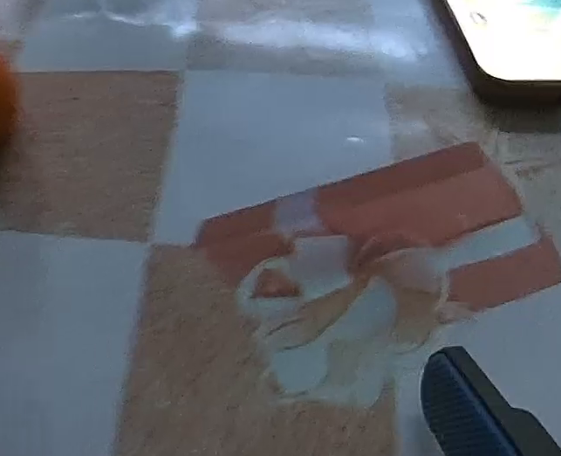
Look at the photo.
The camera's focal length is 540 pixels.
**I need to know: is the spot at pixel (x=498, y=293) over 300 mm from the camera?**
no

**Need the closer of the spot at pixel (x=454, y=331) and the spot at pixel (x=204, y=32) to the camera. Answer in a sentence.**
The spot at pixel (x=454, y=331) is closer.

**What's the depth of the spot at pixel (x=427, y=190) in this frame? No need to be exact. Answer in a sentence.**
That's 151 mm.

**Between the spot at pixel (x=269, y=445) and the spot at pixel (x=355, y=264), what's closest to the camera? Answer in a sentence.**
The closer one is the spot at pixel (x=269, y=445).

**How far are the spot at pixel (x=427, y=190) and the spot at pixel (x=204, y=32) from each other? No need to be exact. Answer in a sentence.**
I get 94 mm.

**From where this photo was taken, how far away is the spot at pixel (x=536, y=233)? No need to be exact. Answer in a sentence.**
It's about 145 mm away.

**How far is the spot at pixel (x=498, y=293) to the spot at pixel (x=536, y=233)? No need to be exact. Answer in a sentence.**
They're about 24 mm apart.

